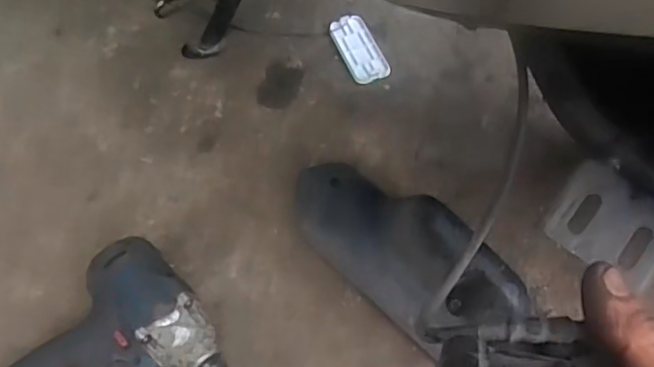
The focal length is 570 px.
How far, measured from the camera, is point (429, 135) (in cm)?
59.3

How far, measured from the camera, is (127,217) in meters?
0.569

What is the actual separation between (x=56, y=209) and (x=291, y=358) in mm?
283

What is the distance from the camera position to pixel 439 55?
2.083 ft

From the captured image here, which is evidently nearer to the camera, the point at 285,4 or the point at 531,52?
the point at 531,52

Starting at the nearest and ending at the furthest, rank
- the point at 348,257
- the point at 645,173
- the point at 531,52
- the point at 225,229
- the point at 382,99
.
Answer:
the point at 645,173 < the point at 531,52 < the point at 348,257 < the point at 225,229 < the point at 382,99

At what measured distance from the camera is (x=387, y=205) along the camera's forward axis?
50.2 centimetres

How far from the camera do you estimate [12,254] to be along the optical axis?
0.567m

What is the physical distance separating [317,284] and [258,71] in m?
0.260

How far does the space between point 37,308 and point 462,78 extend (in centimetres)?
47.8

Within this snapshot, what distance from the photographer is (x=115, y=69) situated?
663mm

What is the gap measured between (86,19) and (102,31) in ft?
0.107

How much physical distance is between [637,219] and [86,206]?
0.491 meters

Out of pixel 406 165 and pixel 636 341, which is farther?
pixel 406 165

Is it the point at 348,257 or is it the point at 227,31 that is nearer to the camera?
the point at 348,257

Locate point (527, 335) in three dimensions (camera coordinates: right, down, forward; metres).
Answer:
(0.083, 0.063, 0.231)

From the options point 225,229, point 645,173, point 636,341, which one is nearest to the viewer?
point 636,341

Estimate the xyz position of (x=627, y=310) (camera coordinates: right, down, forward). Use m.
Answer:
(0.111, 0.047, 0.203)

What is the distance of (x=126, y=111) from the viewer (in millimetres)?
637

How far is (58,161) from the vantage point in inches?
24.06

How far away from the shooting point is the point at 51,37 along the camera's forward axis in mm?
693

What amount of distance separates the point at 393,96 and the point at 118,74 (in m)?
0.311

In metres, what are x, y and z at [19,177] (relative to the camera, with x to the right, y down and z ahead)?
(-0.311, -0.006, 0.605)
